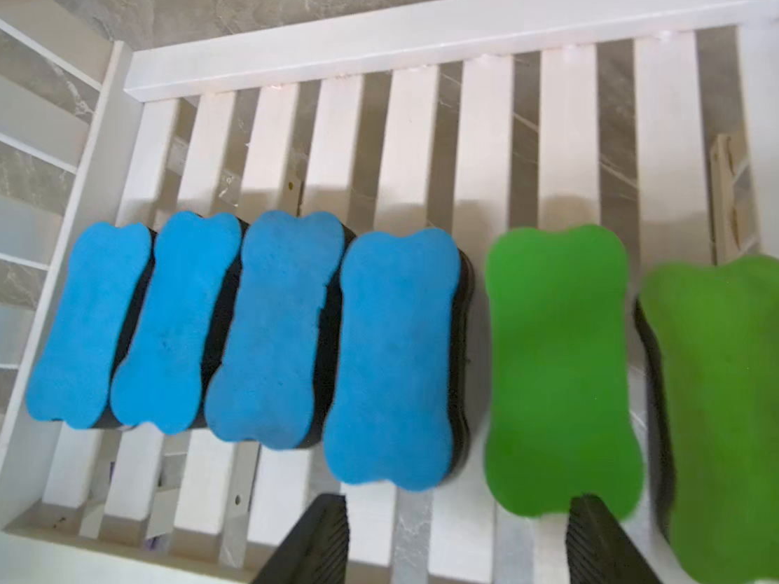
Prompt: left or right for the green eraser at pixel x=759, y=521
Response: right

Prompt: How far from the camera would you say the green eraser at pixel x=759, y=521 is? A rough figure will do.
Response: 4 inches

